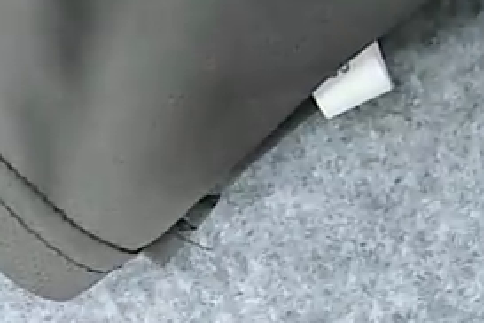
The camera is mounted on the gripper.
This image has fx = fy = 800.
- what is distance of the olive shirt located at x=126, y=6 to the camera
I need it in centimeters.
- about 15.8 cm
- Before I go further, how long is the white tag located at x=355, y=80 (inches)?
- about 0.6 in
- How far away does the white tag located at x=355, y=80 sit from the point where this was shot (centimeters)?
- about 15.7 cm
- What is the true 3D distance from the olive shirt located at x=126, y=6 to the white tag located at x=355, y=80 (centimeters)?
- about 4.7 cm
